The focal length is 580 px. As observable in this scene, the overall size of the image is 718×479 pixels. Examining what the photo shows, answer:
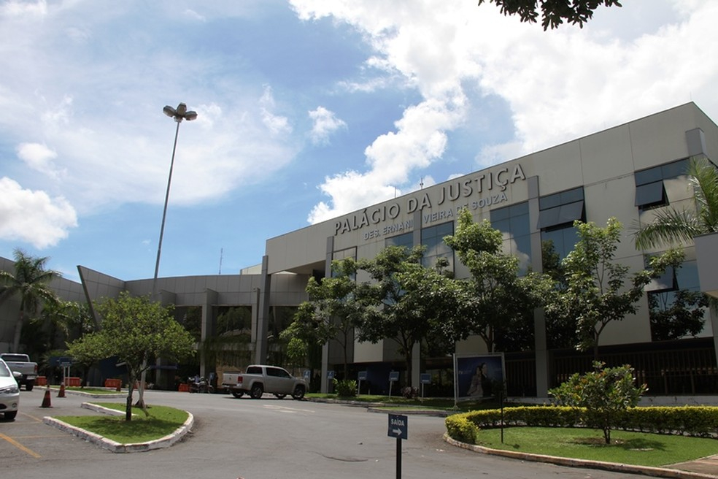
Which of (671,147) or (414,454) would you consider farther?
(671,147)

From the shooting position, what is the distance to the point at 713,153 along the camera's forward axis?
25.9 metres

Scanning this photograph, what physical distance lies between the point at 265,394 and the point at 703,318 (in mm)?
27149

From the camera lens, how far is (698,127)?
984 inches

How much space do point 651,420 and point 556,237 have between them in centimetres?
1416

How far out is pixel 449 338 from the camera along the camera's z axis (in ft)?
91.3

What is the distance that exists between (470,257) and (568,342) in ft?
20.5

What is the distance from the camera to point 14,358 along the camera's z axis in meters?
29.8

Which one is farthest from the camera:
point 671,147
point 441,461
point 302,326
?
point 302,326

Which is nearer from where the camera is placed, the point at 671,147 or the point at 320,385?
the point at 671,147

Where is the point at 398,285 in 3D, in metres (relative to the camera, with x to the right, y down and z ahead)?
(2.28, 2.66, 34.00)

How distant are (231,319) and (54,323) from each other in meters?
15.0

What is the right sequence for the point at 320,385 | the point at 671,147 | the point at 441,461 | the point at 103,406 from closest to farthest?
the point at 441,461 < the point at 103,406 < the point at 671,147 < the point at 320,385

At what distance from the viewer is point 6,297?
4672 cm

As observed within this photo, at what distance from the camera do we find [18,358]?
98.8 ft

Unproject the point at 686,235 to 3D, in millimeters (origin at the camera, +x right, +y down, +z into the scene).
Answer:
(11126, -136, 19812)

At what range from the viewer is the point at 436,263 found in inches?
1298

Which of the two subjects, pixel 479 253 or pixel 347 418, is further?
pixel 479 253

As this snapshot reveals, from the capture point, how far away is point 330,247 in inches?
1716

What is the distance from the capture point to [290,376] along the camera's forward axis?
33094 millimetres

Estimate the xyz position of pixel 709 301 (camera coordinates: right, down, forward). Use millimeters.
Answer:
(13377, 2352, 22234)

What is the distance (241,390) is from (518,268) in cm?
1551

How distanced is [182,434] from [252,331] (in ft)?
120
